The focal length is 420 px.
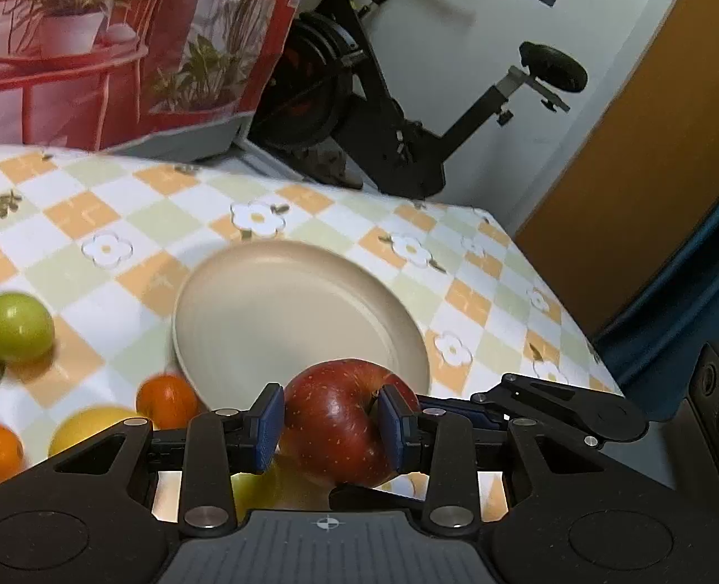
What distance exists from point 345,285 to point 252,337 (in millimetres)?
106

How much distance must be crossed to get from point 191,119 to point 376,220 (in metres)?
0.806

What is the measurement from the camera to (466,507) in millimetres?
64

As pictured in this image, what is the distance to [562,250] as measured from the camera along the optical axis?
2.844 feet

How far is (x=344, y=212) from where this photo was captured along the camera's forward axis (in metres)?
0.482

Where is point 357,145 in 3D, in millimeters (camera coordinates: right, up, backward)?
(-3, 484, -1320)

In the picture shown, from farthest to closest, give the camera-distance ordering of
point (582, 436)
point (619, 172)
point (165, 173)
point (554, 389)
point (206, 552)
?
point (619, 172) → point (165, 173) → point (554, 389) → point (582, 436) → point (206, 552)

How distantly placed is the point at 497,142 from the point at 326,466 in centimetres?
144.4

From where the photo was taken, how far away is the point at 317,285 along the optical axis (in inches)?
14.19

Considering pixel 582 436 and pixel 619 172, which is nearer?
pixel 582 436

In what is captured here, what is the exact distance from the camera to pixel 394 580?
0.153 feet

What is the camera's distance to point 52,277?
251 mm

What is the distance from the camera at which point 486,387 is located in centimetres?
37.4

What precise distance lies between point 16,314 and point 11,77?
63.3 centimetres

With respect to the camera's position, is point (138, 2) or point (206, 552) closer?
point (206, 552)

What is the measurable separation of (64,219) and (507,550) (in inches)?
14.97

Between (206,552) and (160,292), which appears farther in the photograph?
(160,292)

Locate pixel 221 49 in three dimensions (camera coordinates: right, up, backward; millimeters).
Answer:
(-350, 639, -916)

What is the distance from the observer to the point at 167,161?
3.428 feet

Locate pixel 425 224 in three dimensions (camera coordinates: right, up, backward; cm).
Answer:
(8.8, 9.0, -54.9)

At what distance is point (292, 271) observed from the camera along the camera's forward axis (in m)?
0.354

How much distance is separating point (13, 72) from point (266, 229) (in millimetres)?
605

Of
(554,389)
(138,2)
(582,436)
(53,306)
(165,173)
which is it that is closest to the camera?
(582,436)
